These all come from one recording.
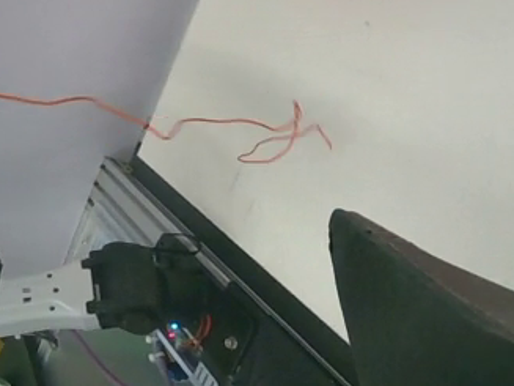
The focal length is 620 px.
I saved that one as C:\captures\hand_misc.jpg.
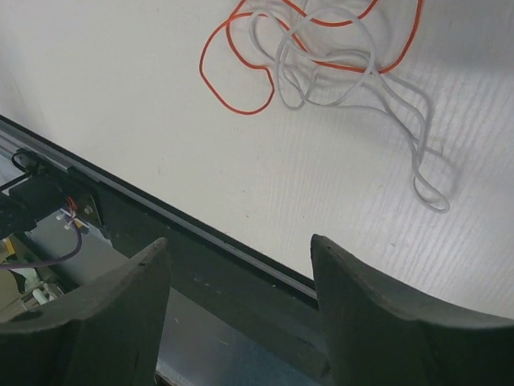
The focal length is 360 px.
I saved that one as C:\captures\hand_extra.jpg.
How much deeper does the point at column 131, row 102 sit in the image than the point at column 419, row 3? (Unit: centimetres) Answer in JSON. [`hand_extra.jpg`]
{"value_cm": 17.2}
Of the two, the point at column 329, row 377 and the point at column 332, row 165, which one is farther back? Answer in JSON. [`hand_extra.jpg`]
{"value": "point at column 329, row 377"}
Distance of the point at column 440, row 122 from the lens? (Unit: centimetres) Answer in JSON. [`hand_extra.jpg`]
{"value_cm": 20.5}
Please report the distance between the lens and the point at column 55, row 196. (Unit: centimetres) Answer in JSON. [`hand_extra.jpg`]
{"value_cm": 53.1}
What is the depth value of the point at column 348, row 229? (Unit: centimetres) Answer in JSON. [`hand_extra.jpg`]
{"value_cm": 28.4}
